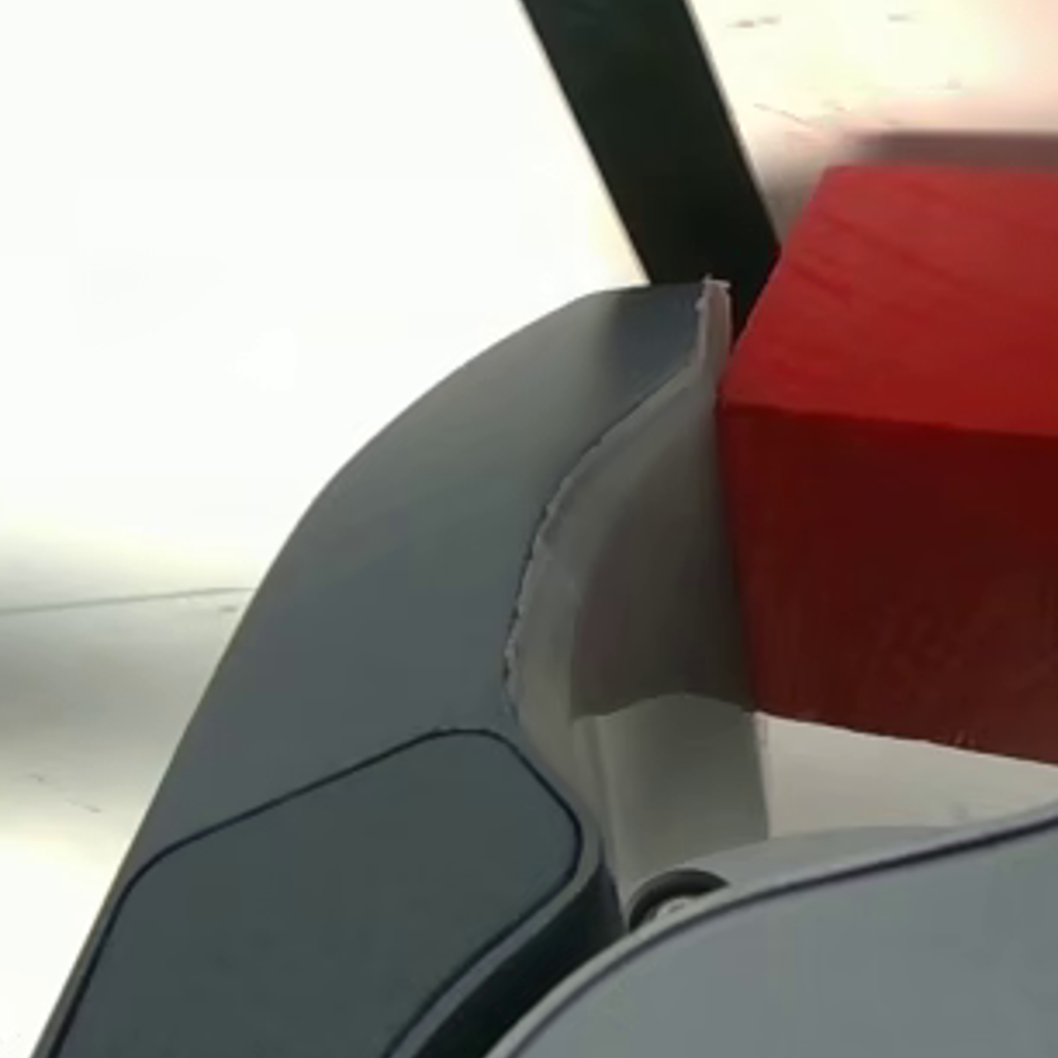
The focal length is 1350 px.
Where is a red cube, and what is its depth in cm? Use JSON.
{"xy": [973, 378], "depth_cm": 10.6}
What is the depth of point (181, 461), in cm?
20.8
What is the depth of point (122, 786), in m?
0.283
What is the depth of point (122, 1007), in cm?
6.4
